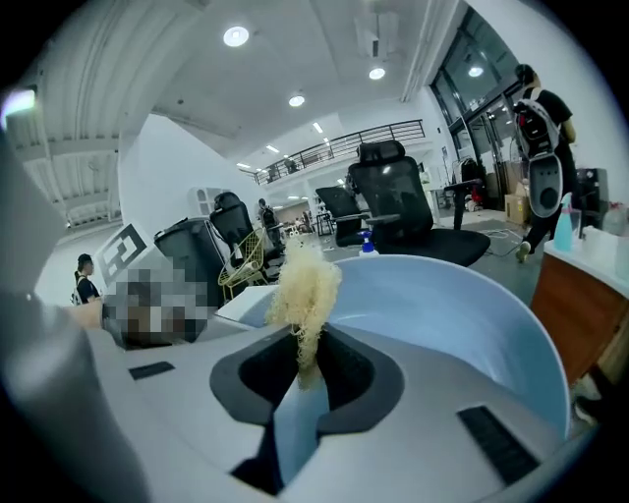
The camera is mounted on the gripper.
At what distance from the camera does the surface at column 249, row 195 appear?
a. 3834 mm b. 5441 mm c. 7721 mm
a

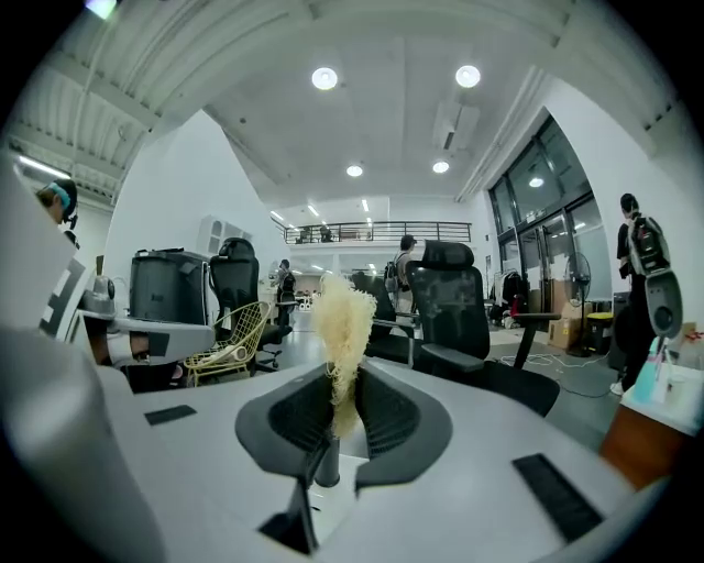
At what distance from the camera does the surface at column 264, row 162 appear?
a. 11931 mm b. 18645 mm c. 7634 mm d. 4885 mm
d

